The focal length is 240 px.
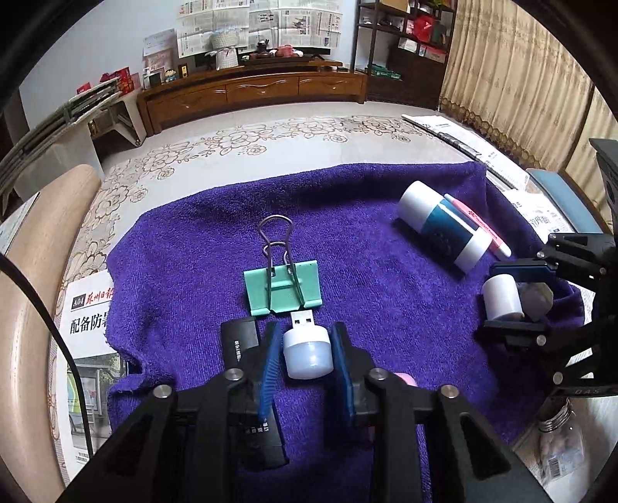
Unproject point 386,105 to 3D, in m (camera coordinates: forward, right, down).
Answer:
(1.758, 0.770, -1.539)

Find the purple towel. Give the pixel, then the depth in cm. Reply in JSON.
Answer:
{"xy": [185, 248], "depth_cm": 14.6}

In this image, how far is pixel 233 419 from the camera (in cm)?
6.4

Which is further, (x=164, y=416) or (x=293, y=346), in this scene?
(x=293, y=346)

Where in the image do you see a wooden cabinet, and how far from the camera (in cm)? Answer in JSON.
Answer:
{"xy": [255, 97], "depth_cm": 144.1}

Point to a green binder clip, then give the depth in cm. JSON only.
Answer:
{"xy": [284, 284], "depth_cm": 13.0}

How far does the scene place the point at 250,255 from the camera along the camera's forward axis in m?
0.157

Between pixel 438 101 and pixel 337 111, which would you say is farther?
pixel 438 101

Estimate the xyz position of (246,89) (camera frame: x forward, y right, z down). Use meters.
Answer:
(1.361, -0.441, -1.343)

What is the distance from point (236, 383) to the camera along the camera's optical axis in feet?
0.240

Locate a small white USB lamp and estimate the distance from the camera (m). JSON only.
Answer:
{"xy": [308, 354], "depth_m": 0.101}

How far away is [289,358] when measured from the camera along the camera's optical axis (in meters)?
0.104

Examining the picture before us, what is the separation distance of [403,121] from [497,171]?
0.198 m

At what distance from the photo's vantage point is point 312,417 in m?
0.103

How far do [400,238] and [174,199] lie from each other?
8.37 inches

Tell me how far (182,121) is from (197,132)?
1.030 ft

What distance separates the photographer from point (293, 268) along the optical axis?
12.8 centimetres

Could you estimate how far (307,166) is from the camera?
0.781 ft

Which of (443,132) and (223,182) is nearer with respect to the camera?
(223,182)

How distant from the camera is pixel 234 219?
0.525 ft

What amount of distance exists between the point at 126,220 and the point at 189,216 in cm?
11.2
